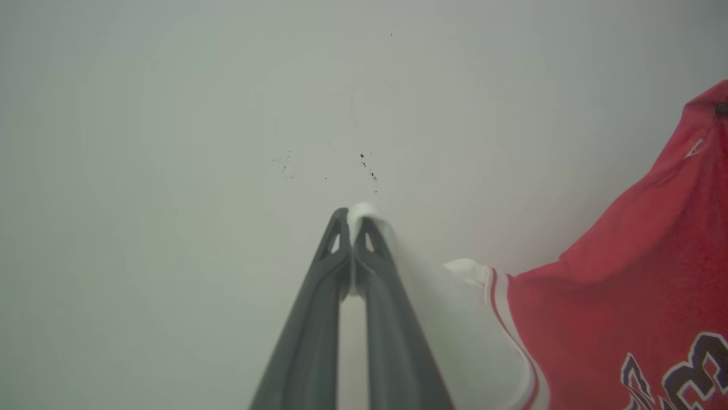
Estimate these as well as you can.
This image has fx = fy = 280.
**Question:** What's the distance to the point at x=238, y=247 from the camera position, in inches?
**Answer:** approx. 13.7 in

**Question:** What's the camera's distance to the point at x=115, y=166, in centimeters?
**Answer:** approx. 32.8 cm

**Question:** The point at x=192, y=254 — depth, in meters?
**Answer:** approx. 0.340 m

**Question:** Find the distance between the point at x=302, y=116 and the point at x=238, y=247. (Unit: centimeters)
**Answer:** approx. 18.3 cm

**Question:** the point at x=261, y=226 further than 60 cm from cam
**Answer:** no

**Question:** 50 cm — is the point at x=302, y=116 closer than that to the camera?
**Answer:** yes

